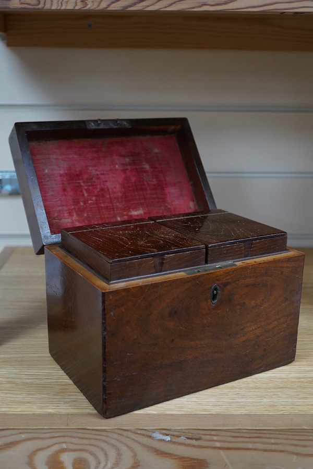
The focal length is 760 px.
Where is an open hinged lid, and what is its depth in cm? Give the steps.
Location: (106, 173)
Opposite edges: (19, 177), (202, 167)
Size in the image = sqrt((202 - 19)^2 + (177 - 167)^2) = 183 px
Real size ≈ 18.6 cm
Depth = focal length * real size / size in the image = 760 * 18.6 / 183 = 77.2 cm
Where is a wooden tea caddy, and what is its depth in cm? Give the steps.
Location: (149, 264)
Opposite edges: (41, 123), (237, 377)
Size in the image = sqrt((237 - 41)^2 + (377 - 123)^2) = 321 px
Real size ≈ 26.8 cm
Depth = focal length * real size / size in the image = 760 * 26.8 / 321 = 63.5 cm
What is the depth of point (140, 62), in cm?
94.1
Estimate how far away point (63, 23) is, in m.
0.907
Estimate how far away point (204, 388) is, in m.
0.631
